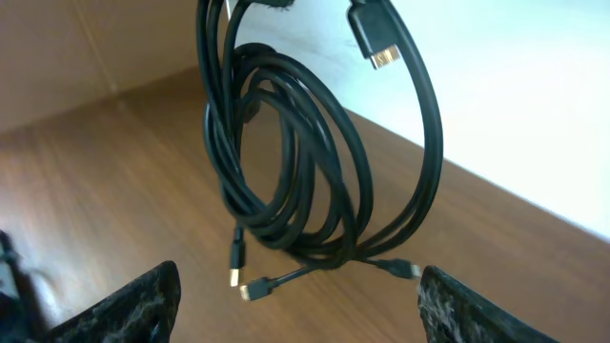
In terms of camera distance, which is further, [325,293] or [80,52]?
[80,52]

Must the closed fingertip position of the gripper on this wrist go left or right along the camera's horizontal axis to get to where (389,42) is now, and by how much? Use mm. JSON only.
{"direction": "right", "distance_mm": 37}

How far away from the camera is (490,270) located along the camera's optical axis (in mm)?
489

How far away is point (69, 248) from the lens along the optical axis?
518 millimetres

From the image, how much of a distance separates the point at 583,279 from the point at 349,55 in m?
0.62

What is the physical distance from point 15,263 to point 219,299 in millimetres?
346

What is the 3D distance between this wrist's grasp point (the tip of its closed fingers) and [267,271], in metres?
0.42

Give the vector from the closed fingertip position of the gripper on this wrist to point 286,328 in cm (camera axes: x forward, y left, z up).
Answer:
(33.1, 2.2, -18.4)

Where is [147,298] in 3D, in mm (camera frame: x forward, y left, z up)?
(75, 38, -31)

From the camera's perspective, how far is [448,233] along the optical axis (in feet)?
1.77

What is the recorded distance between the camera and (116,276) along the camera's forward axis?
18.91 inches

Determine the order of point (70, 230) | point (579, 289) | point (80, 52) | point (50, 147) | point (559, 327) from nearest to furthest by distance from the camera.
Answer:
point (559, 327), point (579, 289), point (70, 230), point (50, 147), point (80, 52)

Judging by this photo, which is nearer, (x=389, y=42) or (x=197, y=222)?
(x=389, y=42)

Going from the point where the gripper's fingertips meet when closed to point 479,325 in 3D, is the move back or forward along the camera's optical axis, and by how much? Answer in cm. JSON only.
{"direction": "back", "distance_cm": 3.0}

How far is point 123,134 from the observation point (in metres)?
0.75

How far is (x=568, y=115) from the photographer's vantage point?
0.49 meters

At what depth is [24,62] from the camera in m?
0.72

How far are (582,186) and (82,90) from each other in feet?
3.75

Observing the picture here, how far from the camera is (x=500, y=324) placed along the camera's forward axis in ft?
0.20

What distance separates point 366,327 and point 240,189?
1.097 feet

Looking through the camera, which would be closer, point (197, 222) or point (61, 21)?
point (197, 222)

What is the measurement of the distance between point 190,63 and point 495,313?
1.10m

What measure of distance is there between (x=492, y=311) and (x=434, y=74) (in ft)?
2.08

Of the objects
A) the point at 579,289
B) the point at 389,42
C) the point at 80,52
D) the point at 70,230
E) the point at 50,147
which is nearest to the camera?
the point at 389,42

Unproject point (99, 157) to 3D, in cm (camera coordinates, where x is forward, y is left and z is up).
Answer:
(69.2, 45.7, 2.8)

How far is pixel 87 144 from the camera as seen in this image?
2.384ft

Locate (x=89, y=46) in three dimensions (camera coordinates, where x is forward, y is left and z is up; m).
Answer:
(0.791, 0.551, 0.320)
